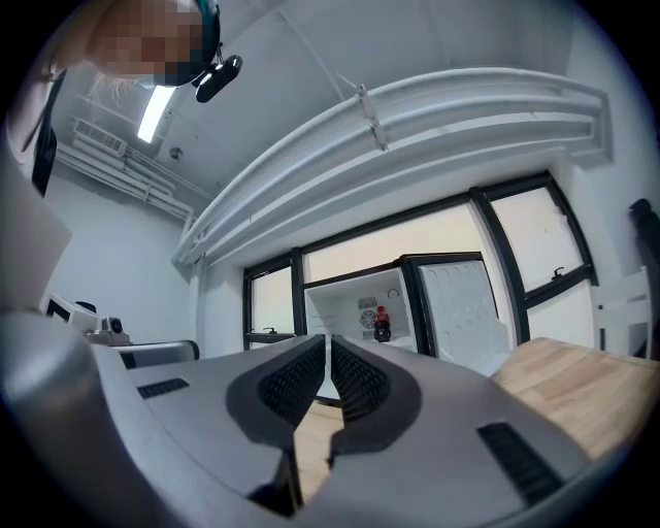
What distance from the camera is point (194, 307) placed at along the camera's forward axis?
1.74 metres

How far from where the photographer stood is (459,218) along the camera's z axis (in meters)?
0.98

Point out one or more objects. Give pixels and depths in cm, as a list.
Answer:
- bottle [382, 324]: 54.3 cm

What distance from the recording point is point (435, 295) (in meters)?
0.38

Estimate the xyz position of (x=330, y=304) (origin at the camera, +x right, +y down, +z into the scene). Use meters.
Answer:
(-0.004, 0.212, 0.732)

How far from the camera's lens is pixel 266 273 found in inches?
72.09

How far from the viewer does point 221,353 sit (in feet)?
4.95

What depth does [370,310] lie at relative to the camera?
0.66 metres

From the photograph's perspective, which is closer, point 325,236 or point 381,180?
point 381,180

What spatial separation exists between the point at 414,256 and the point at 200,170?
318.9cm

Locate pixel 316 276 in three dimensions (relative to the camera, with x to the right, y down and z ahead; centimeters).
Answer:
(-14.5, 15.5, 147.9)

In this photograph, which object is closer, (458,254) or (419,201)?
(458,254)

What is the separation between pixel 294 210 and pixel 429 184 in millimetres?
1114

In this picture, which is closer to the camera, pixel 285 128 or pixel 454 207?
pixel 454 207

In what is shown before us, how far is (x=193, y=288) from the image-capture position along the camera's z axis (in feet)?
6.02

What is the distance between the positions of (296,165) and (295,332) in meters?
1.35

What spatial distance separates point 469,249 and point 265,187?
1.58 meters

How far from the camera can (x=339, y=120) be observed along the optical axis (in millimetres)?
650
